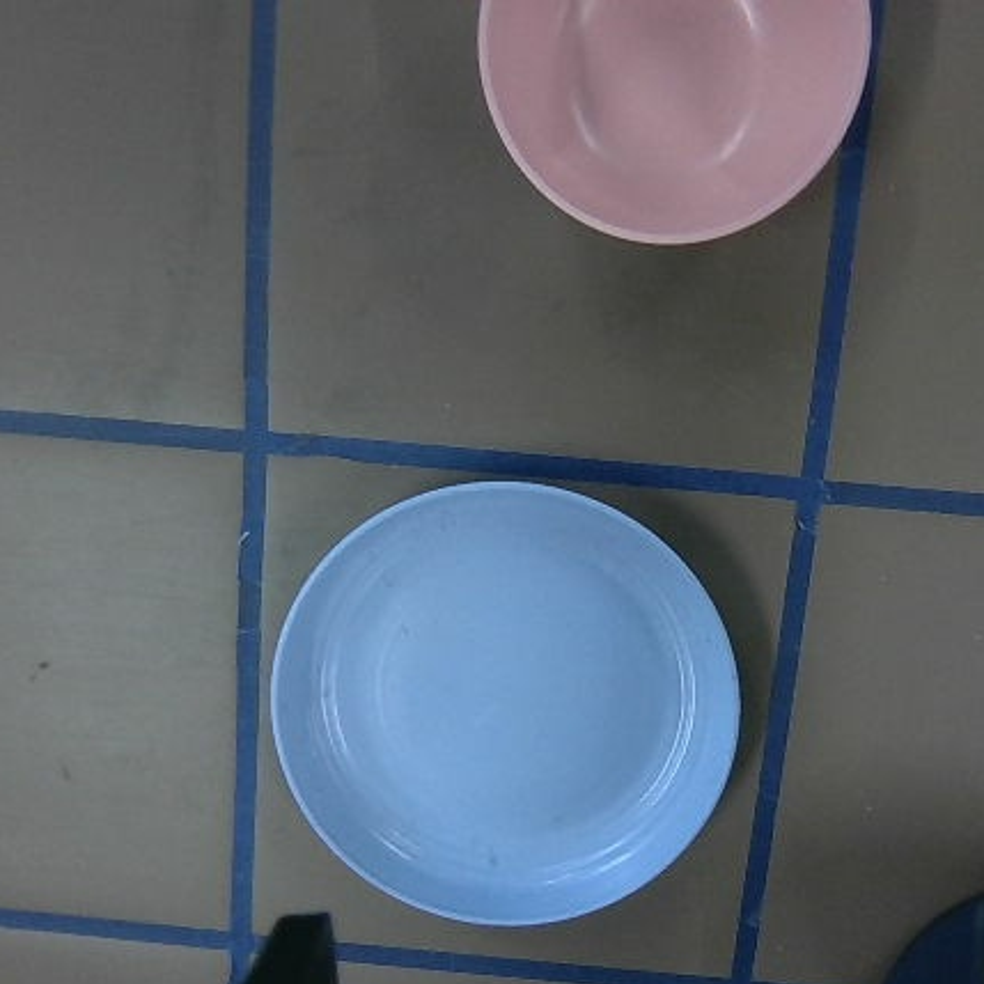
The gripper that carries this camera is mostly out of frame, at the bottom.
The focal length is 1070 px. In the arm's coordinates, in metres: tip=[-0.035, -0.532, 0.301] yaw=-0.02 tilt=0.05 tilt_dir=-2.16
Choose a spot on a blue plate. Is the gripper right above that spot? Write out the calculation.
Blue plate: pixel (508, 689)
Where the gripper would land: (621, 587)
Gap right in the picture ~ -0.052 m
Gap up in the picture ~ -0.045 m
Picture right, in the arm's axes = (cos(yaw), sin(yaw)) = (cos(-0.02), sin(-0.02)) = (1.000, -0.020)
Picture up, in the arm's axes = (-sin(yaw), cos(yaw)) = (0.020, 1.000)
Move = gap right * picture right + gap up * picture up = -0.052 * (1.000, -0.020) + (-0.045) * (0.020, 1.000) = (-0.053, -0.044) m
Goal = tip + move = (-0.035, -0.532) + (-0.053, -0.044) = (-0.088, -0.576) m
Length of the move = sqrt((-0.053)**2 + (-0.044)**2) = 0.069 m
Lined up (within 0.02 m)? 0.069 >= 0.02, so no
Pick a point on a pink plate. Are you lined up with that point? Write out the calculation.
Pink plate: pixel (670, 120)
Where the gripper would land: (621, 587)
Gap right in the picture ~ 0.022 m
Gap up in the picture ~ 0.187 m
Picture right, in the arm's axes = (cos(yaw), sin(yaw)) = (cos(-0.02), sin(-0.02)) = (1.000, -0.020)
Picture up, in the arm's axes = (-sin(yaw), cos(yaw)) = (0.020, 1.000)
Move = gap right * picture right + gap up * picture up = 0.022 * (1.000, -0.020) + 0.187 * (0.020, 1.000) = (0.026, 0.187) m
Goal = tip + move = (-0.035, -0.532) + (0.026, 0.187) = (-0.009, -0.345) m
Length of the move = sqrt(0.026**2 + 0.187**2) = 0.189 m
Lined up (within 0.02 m)? 0.189 >= 0.02, so no
